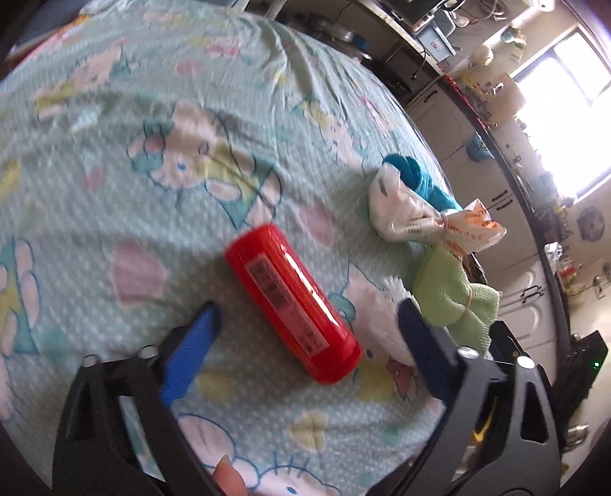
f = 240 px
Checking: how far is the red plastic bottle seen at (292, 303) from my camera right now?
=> about 10.8 centimeters
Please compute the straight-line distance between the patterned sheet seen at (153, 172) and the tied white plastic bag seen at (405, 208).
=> about 19.2 centimeters
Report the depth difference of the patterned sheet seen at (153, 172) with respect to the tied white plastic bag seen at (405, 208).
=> about -6.3 centimeters
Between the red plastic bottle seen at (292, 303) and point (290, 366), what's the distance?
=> about 4.5 centimeters
